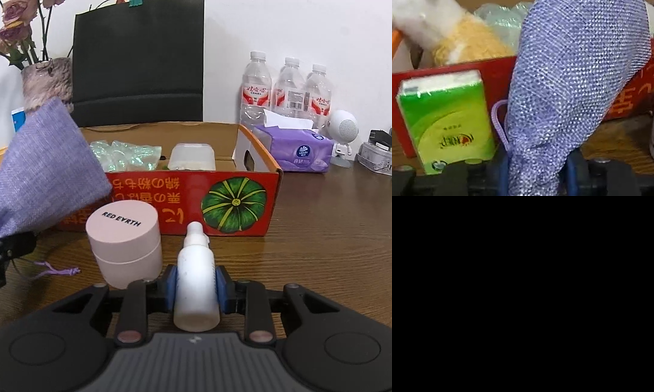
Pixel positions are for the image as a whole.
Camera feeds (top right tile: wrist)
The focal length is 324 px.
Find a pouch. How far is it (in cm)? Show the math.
Location: (577, 53)
Edges: (519, 47), (614, 99)
Size in the image = sqrt((614 - 519)^2 + (99 - 47)^2) = 108 px
Real size ≈ 4.8 cm
Depth = focal length * real size / size in the image = 324 * 4.8 / 108 = 14.4 cm
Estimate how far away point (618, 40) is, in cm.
13.9
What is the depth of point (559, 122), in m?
0.126
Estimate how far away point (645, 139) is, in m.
0.221
